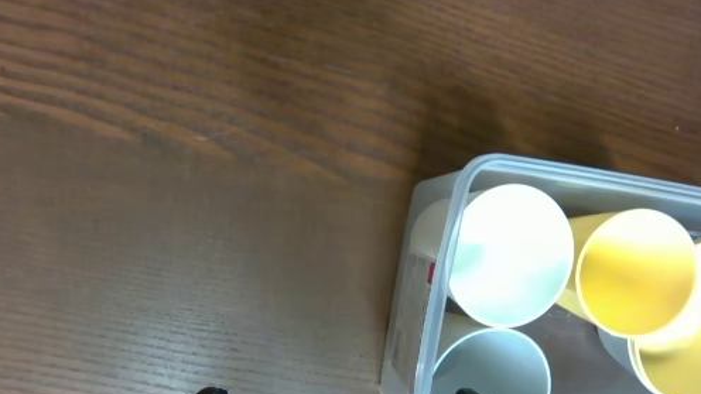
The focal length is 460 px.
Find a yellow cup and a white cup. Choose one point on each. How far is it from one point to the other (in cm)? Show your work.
Yellow cup: pixel (631, 285), depth ≈ 28.6 cm
White cup: pixel (492, 362), depth ≈ 29.7 cm
Gap in the image plane ≈ 9.7 cm
Depth gap = 29.7 - 28.6 = 1.1 cm
Straight-line distance = √(gap in the image plane² + depth gap²) = √(9.7² + 1.1²) = 9.8 cm
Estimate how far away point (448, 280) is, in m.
0.23
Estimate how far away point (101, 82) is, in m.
0.28
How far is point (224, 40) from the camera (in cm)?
29.0
